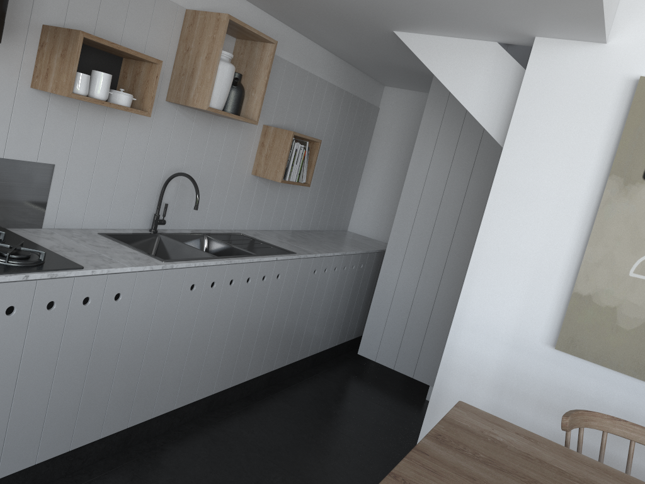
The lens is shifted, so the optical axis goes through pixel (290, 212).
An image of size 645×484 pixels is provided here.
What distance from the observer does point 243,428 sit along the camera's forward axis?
9.83ft

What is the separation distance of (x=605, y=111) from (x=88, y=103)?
2.31m

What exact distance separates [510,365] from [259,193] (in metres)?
2.00

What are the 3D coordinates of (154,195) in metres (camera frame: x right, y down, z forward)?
(-0.75, -0.09, 3.06)

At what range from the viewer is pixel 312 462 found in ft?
9.27

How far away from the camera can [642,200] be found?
91.1 inches

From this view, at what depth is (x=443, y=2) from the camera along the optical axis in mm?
2441

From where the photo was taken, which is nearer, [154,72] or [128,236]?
[154,72]

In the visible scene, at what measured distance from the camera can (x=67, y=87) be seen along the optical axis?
7.15ft

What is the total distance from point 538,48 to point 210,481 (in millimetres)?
2473

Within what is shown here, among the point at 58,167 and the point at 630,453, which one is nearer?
the point at 630,453

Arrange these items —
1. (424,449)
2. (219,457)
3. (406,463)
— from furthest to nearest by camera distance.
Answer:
(219,457), (424,449), (406,463)

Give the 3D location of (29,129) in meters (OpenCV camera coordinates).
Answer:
(-1.10, -0.35, 2.35)

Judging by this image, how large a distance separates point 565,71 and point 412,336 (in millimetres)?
2226

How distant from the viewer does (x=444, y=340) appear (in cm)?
397

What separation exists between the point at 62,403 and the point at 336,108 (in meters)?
3.11

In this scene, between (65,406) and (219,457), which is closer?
(65,406)

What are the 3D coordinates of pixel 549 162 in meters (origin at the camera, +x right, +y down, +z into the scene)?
(1.19, -0.23, 2.55)

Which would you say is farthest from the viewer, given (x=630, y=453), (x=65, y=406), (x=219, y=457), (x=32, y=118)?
(x=219, y=457)

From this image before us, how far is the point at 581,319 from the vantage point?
241 centimetres

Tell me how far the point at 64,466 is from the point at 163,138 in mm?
1626

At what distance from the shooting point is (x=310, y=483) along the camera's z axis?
8.69ft

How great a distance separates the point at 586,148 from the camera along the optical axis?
8.14 ft
